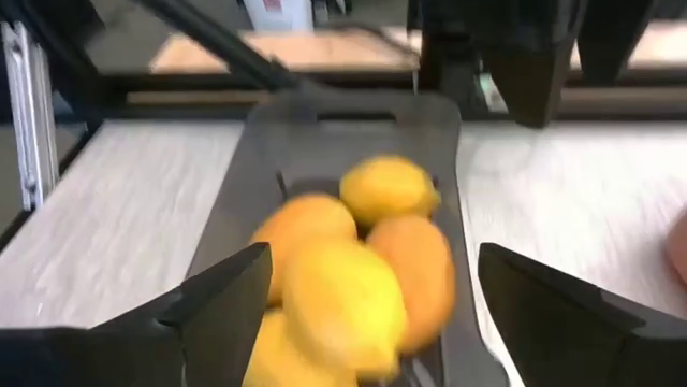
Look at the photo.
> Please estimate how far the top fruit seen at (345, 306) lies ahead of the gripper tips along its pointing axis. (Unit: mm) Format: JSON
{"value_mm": 20}
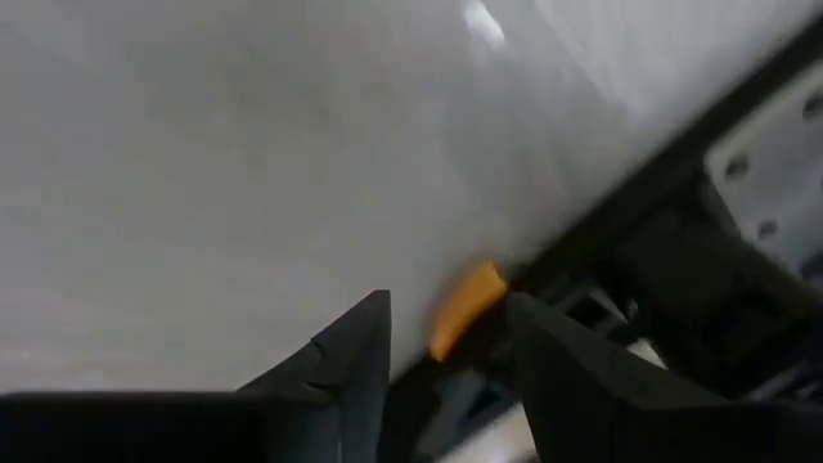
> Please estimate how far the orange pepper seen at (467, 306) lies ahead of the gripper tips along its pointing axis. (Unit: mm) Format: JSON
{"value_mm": 78}
